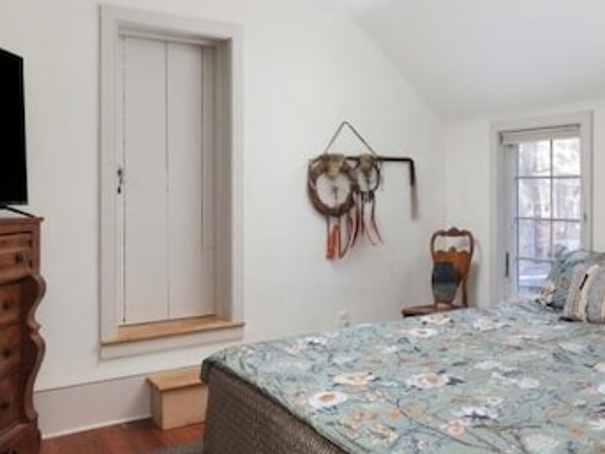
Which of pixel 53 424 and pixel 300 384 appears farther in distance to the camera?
pixel 53 424

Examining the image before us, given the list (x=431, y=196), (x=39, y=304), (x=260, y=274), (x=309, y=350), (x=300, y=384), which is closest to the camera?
(x=300, y=384)

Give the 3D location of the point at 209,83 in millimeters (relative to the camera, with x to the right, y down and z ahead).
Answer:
(-575, -910, 3917)

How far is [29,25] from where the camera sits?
3.24 meters

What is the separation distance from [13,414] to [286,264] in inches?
65.3

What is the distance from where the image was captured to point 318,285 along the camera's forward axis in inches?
161

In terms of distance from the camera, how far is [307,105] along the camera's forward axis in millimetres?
3983

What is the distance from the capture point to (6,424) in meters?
2.85

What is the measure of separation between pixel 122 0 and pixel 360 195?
187cm

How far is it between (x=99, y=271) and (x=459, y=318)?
192cm

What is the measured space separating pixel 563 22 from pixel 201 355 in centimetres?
281

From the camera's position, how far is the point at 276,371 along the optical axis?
2.24 m

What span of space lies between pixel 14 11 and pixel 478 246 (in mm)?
3172

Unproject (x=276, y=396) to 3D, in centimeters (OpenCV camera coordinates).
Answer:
(-8, 55, 204)

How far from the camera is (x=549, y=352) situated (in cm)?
231

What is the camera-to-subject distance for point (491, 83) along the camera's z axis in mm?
3835

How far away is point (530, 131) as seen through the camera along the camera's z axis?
3914 millimetres

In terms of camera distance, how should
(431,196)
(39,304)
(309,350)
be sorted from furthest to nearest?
(431,196) → (39,304) → (309,350)

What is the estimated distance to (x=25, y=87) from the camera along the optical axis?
3.25 m

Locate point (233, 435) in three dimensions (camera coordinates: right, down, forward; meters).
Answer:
(-0.24, 0.76, 2.32)

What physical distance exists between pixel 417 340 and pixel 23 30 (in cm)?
247

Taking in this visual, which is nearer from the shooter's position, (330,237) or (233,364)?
(233,364)

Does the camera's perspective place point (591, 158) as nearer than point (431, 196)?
Yes
